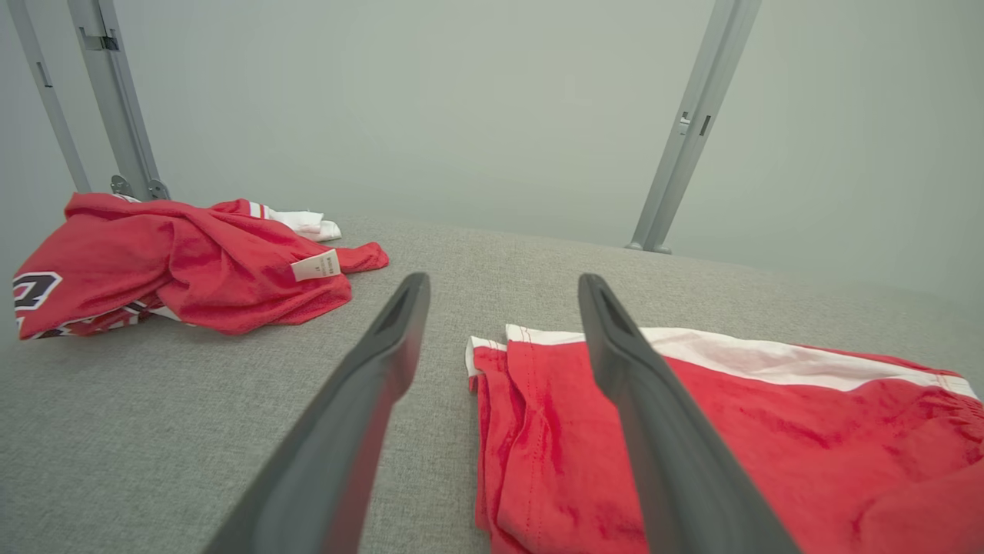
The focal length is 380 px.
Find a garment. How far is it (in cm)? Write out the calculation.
Position in the image: (169, 258)
Opposite edges: (180, 202), (182, 320)
Size in the image = √((182 − 180)² + (320 − 202)²) = 118 px
Physical size ≈ 7.5 cm
Depth = focal length × physical size / size in the image = 380 × 7.5 / 118 = 24.2 cm
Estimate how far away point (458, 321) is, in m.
0.29
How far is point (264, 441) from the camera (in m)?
0.19
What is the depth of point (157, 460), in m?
0.18
